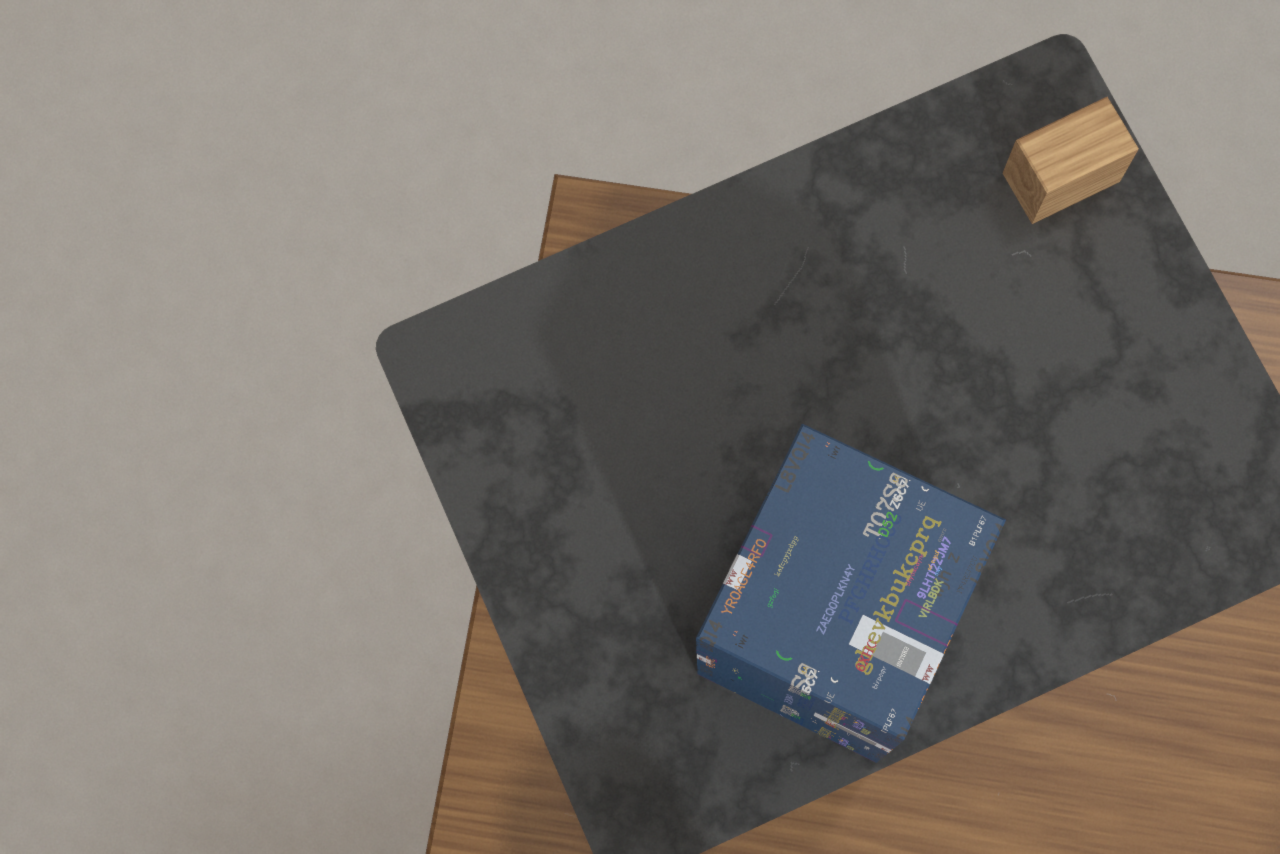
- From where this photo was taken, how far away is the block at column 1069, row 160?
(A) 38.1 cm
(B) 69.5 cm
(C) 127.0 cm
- (B)
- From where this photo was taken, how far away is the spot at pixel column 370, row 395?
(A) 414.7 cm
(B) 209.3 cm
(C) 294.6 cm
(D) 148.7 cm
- (D)
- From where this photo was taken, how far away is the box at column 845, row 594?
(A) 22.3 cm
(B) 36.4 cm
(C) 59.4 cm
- (C)
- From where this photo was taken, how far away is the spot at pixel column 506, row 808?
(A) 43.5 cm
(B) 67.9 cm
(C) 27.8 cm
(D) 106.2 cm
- (B)
